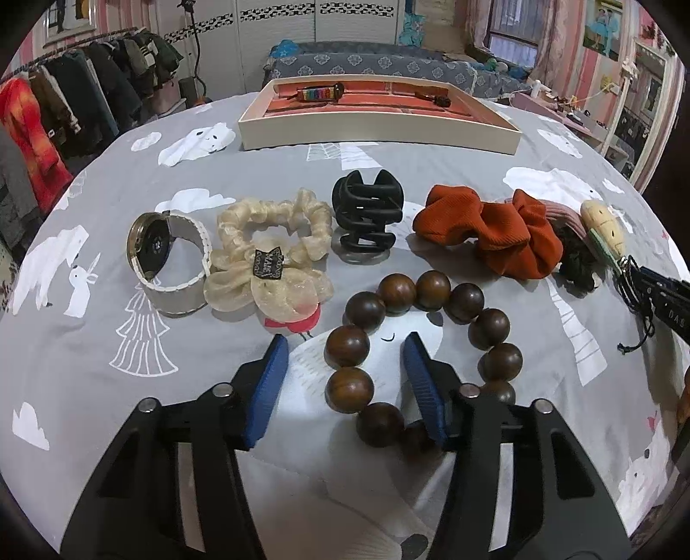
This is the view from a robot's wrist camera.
What's the distance from my viewpoint to the cuff watch at pixel <172, 262>, in centimetres?

About 15.7 centimetres.

What is the range offset of the cream jewelry tray at pixel <379, 133> behind the spot at <220, 317>, in centimetres?

I'd say 11.9 centimetres.

Nearer to camera: the spot at <391, 467>, or the orange scrunchie at pixel <496, 224>?

That would be the spot at <391, 467>.

what is the distance from camera to the cream scrunchie at pixel <267, 254> minus the distance to the spot at <164, 446>
Report lengths in centimetres.

Just about 8.2 centimetres.

Please report the distance between the lens and the spot at <322, 133>. Report lengths in centimetres.

Looks like 24.9 centimetres.

Find the depth of the spot at <120, 282>. Report lengths in centimetres.

Somewhere near 14.5 centimetres.

